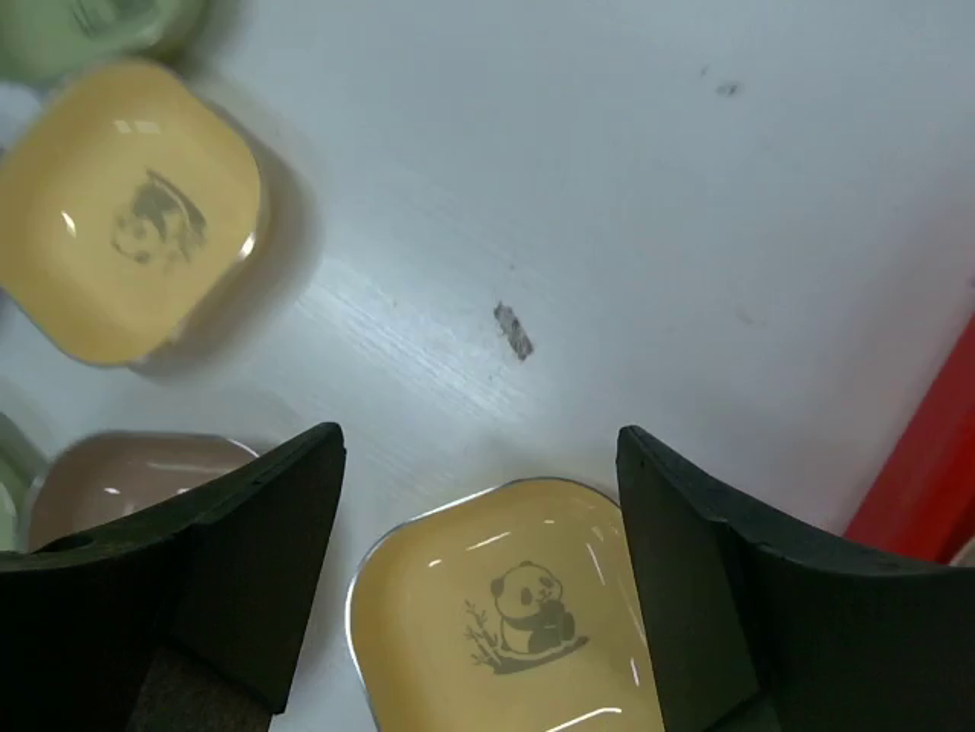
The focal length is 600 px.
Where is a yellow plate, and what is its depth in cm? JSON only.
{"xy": [130, 191], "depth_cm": 34.0}
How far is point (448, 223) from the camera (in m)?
0.318
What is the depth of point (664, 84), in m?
0.311
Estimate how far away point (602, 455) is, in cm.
29.8
